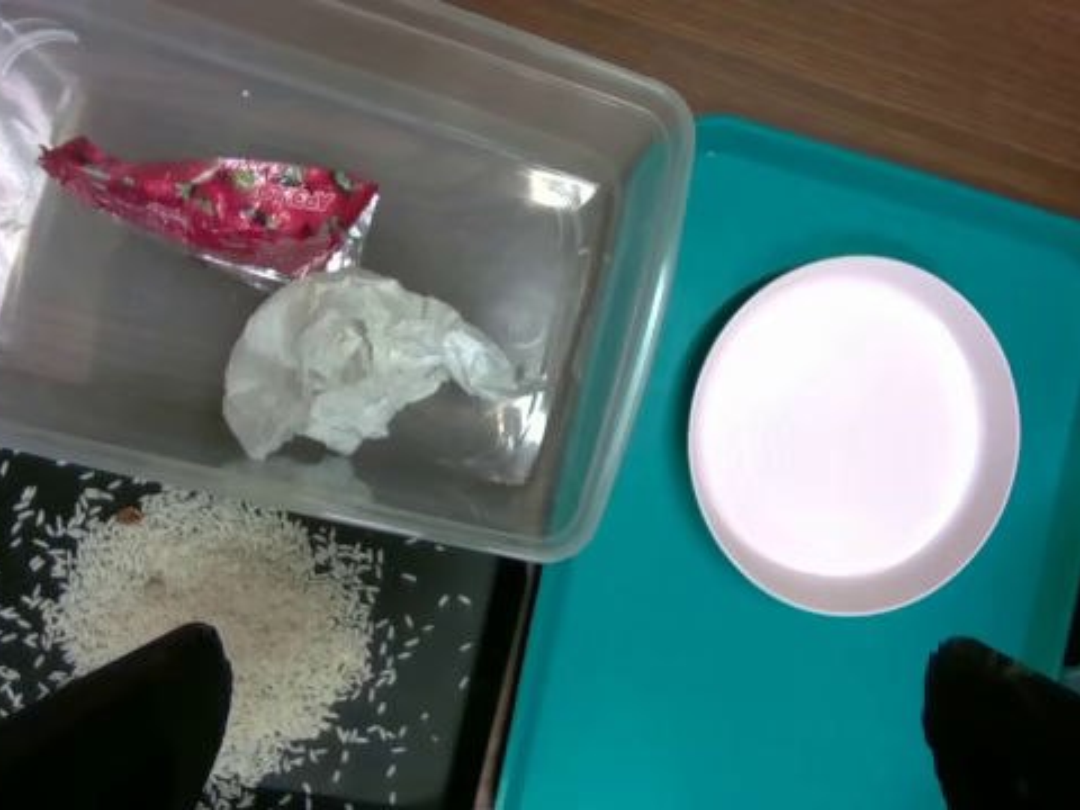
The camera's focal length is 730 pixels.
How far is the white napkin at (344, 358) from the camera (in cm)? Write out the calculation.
Physical size ≈ 10.5 cm
Edges: (224, 401), (460, 318)
Apparent size = √((460 − 224)² + (401 − 318)²) = 250 px
Distance = focal length × physical size ÷ apparent size = 730 × 10.5 ÷ 250 = 30.7 cm
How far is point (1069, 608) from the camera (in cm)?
41.3
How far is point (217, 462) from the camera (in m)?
0.276
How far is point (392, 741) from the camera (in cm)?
36.4
